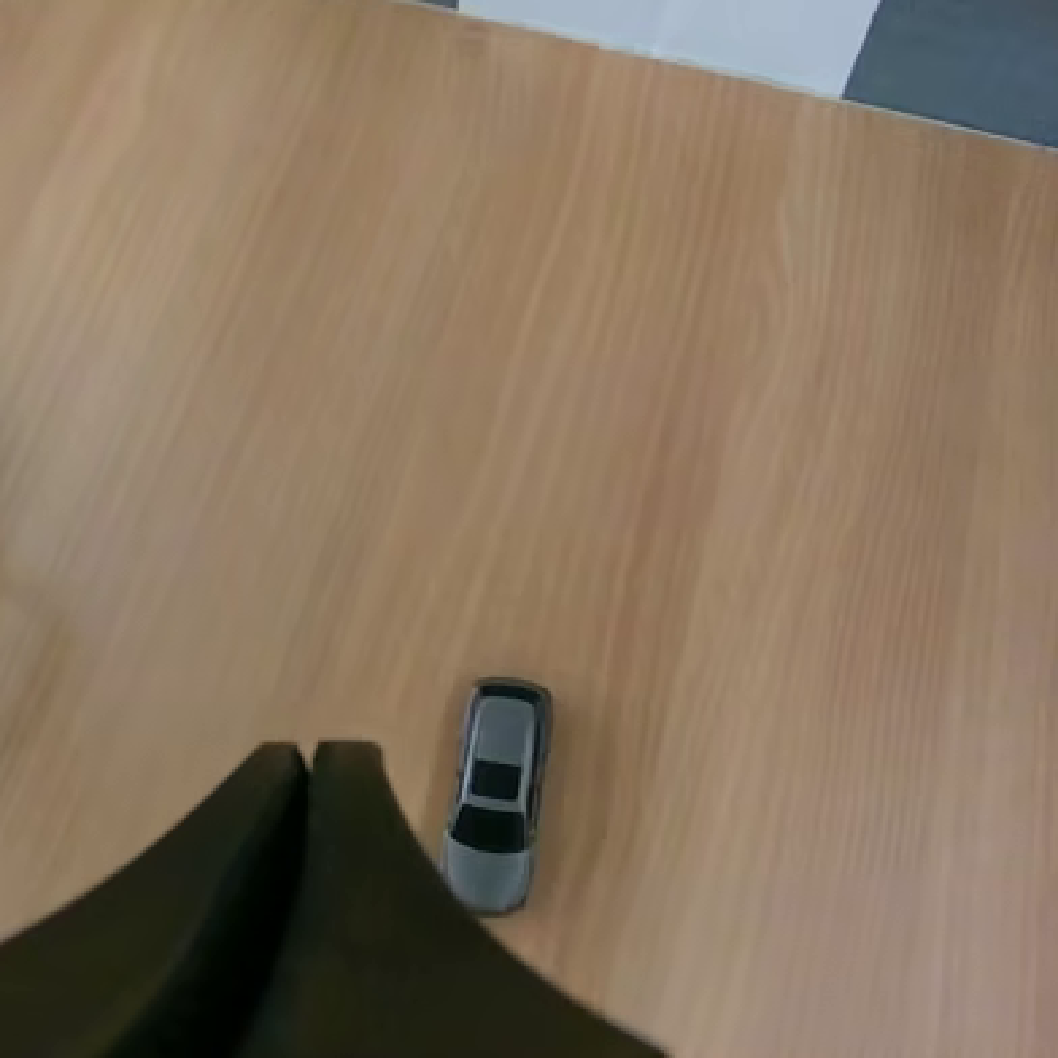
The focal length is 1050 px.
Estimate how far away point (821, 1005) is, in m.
0.296
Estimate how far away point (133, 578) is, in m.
0.342
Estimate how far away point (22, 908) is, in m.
0.307
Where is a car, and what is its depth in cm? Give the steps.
Position in the image: (484, 862)
Edges: (457, 791), (540, 801)
Apparent size = sqrt((540 - 457)^2 + (801 - 791)^2) = 84 px
Real size: about 2.4 cm
Distance = focal length * real size / apparent size = 1050 * 2.4 / 84 = 30.0 cm
